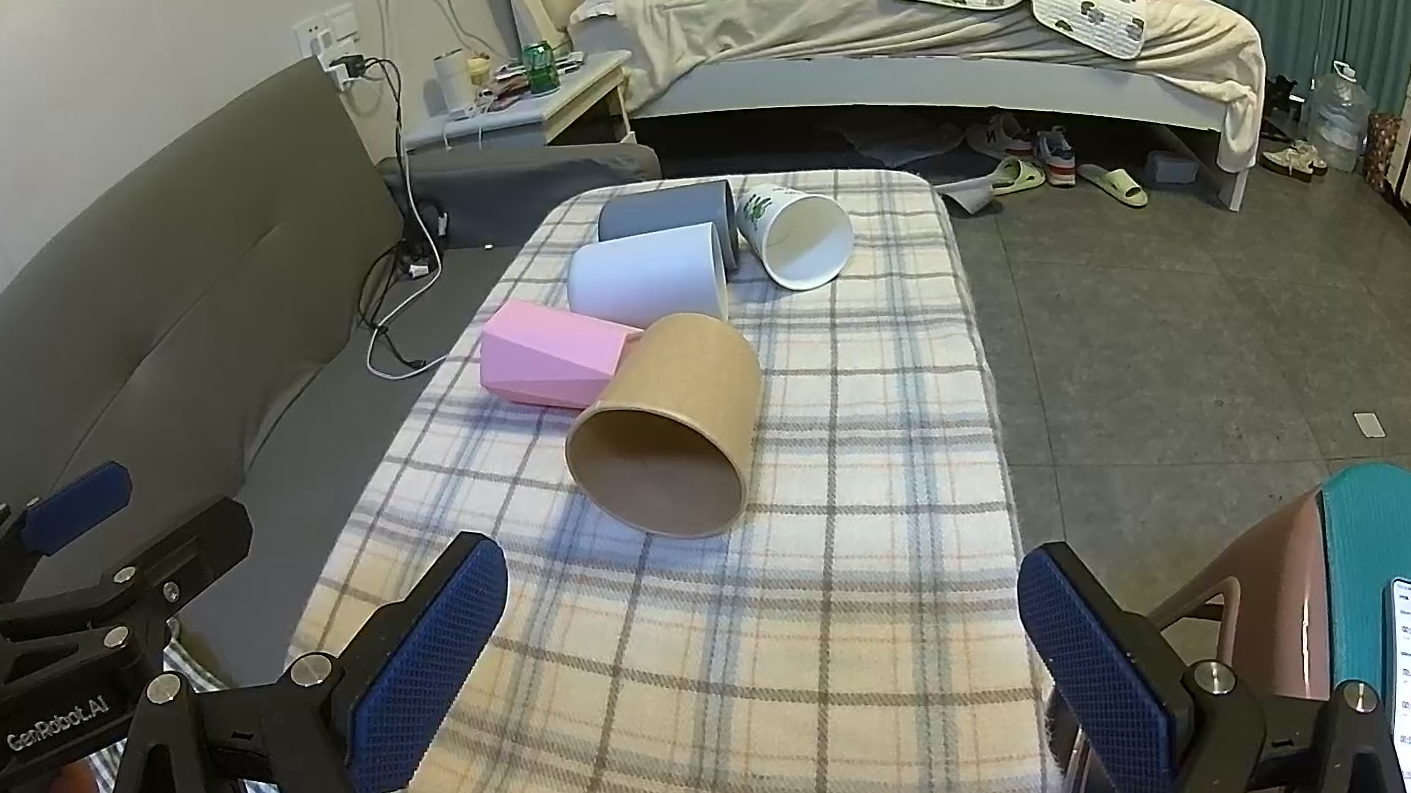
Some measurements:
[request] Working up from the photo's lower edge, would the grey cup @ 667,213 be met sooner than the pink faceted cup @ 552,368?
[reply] No
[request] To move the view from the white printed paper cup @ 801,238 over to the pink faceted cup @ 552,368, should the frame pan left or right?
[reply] Left
